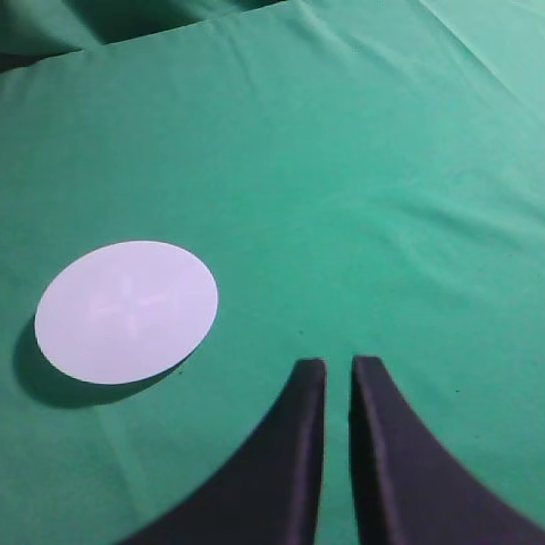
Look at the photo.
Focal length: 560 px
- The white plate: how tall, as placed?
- 15 millimetres
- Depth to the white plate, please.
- 387 millimetres
